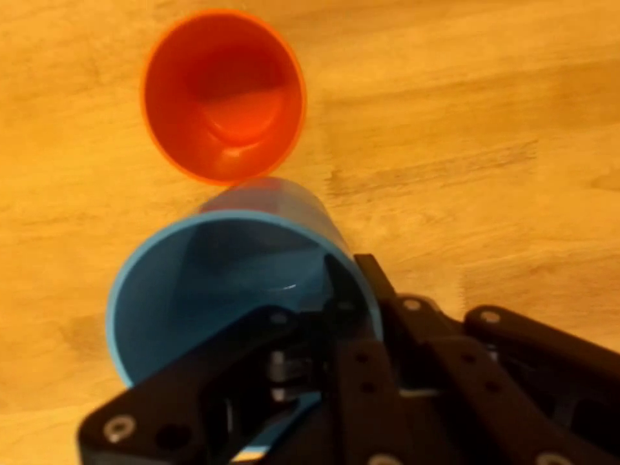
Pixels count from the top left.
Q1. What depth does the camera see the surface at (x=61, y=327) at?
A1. The depth is 34.7 centimeters.

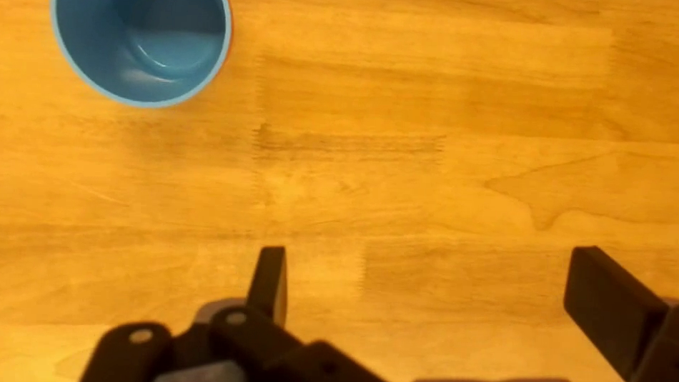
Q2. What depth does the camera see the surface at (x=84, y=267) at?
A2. The depth is 37.3 centimeters.

